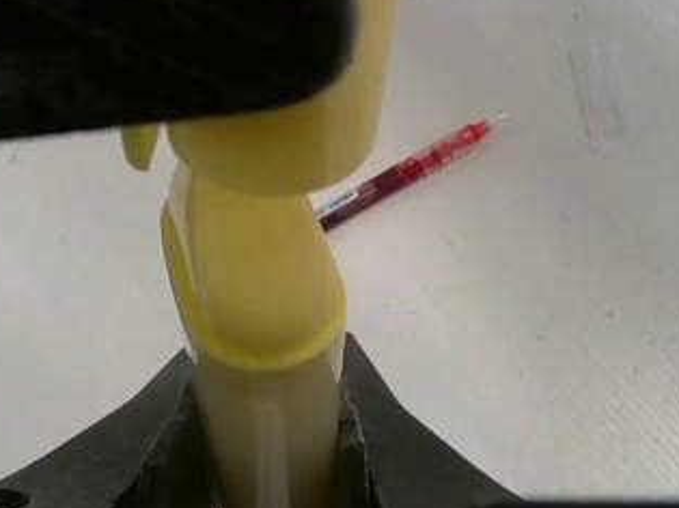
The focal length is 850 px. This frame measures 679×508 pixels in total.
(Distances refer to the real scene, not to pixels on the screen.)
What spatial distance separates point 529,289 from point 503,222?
28mm

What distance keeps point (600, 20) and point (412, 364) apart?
0.156 meters

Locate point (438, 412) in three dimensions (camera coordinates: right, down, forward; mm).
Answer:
(37, 59, 316)

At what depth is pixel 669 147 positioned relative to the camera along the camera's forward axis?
318 millimetres

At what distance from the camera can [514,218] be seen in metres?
0.327

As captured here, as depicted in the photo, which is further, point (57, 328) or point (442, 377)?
point (57, 328)

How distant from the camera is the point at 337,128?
0.064 meters

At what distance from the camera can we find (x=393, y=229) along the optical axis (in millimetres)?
340

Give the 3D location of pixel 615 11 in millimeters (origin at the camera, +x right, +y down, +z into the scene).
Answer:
(110, -96, 338)

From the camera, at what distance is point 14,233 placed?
1.286ft

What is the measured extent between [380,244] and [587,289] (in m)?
0.081

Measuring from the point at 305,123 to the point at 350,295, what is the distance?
0.276 meters

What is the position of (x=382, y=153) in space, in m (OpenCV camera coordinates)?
(0.018, -0.041, 0.350)

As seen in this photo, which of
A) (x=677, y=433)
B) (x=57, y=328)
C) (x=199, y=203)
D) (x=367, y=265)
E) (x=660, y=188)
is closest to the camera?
(x=199, y=203)

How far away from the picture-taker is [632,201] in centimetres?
31.7

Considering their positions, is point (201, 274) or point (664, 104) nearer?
point (201, 274)

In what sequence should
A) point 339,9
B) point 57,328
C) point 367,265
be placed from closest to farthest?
point 339,9 < point 367,265 < point 57,328

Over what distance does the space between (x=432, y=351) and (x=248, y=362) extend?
0.246m

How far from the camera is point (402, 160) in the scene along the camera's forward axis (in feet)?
1.138

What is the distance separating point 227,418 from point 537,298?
239mm

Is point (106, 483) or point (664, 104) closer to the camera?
point (106, 483)

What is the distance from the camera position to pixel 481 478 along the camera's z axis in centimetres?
8.8

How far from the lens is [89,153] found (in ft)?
1.284
